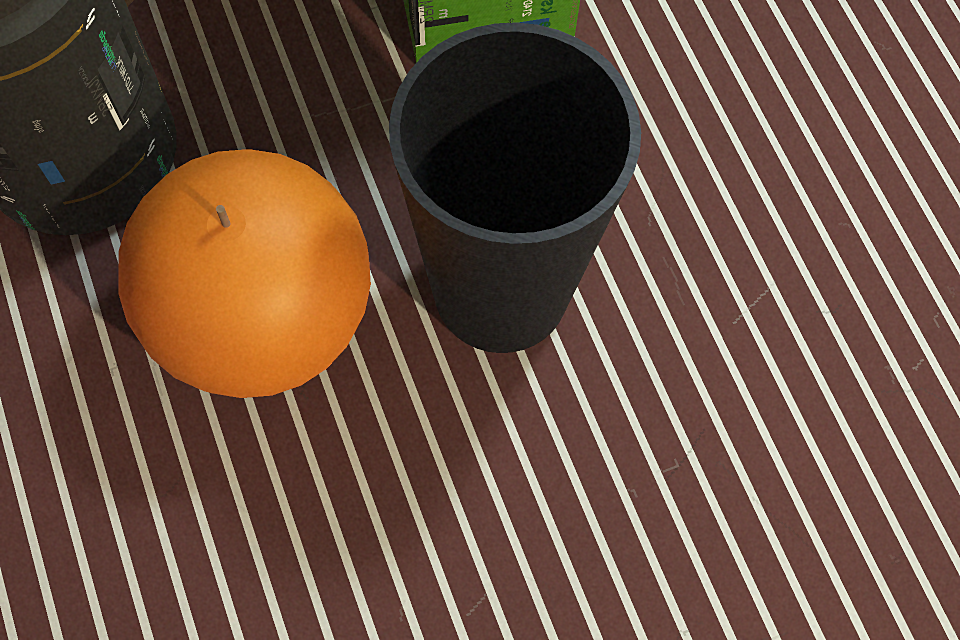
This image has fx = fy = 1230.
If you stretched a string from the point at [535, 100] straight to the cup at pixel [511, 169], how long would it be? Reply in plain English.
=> roughly 40mm
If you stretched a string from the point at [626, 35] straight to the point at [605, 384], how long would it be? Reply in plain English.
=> roughly 145mm
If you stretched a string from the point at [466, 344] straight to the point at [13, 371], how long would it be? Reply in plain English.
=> roughly 158mm
